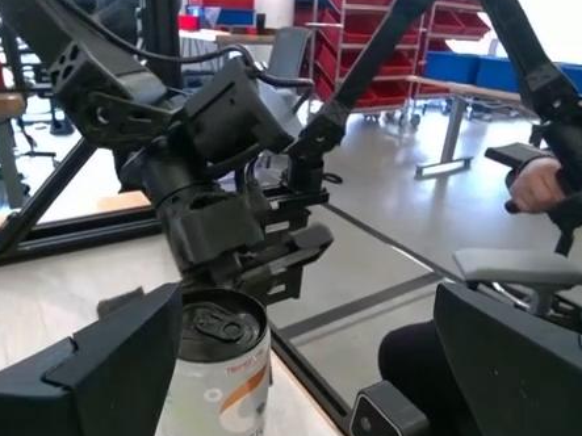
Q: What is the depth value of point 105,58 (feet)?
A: I'd estimate 1.0ft.
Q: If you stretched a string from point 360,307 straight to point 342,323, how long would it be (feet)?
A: It's about 0.6ft.
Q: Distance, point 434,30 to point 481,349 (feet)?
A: Roughly 17.2ft in a straight line.
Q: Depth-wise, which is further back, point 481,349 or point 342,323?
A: Point 342,323, it's more distant.
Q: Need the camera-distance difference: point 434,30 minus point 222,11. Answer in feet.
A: 3.4ft behind.
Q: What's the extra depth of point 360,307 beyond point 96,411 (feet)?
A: 6.9ft behind.
